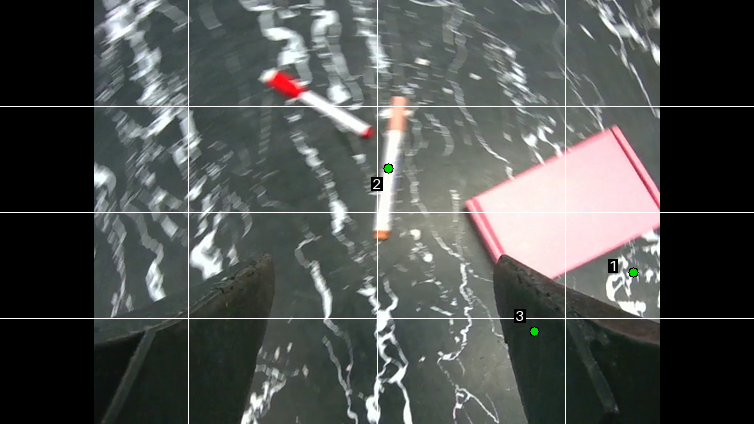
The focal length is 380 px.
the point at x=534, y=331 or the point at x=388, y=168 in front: The point at x=534, y=331.
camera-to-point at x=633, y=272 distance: 29.1 centimeters.
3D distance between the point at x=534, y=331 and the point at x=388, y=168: 22.8 centimeters.
